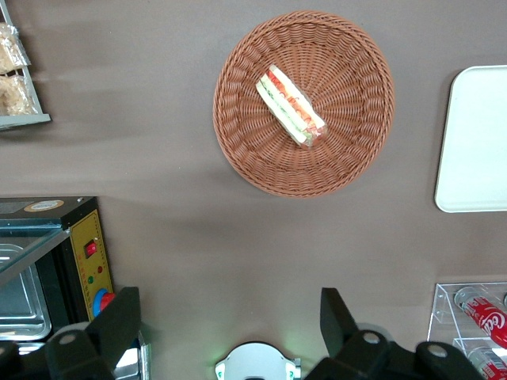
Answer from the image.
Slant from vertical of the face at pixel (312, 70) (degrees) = 86
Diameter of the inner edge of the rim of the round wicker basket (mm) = 275
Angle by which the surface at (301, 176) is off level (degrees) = 48
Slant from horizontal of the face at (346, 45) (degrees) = 62
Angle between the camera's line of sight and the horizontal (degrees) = 73
